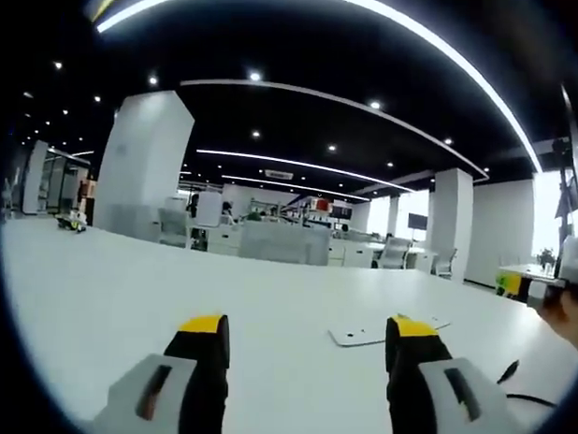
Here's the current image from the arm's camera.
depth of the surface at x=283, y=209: 530 cm.
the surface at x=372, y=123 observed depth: 305 cm.
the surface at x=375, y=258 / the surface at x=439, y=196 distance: 263 cm.
